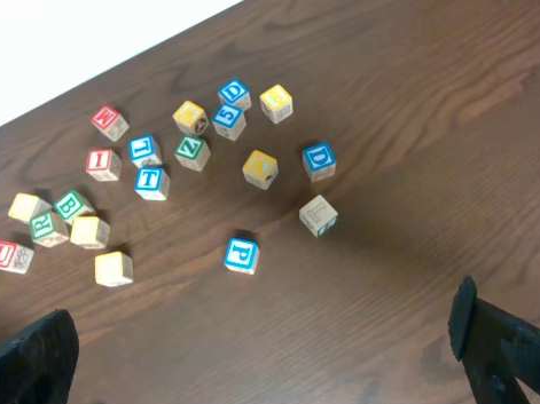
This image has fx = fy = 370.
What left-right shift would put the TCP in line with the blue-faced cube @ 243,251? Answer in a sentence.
Relative to the jaws, the side-to-side position of the blue-faced cube @ 243,251 is 0.7 inches to the left.
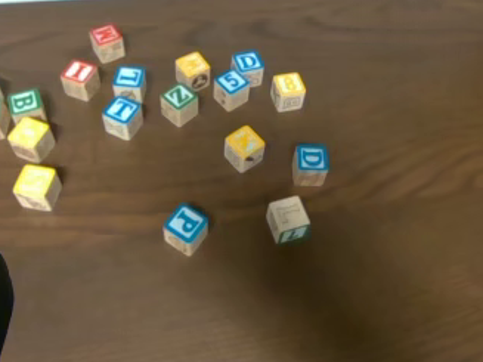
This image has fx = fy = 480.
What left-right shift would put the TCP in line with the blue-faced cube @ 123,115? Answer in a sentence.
Relative to the jaws, the side-to-side position of the blue-faced cube @ 123,115 is 5.1 inches to the left.
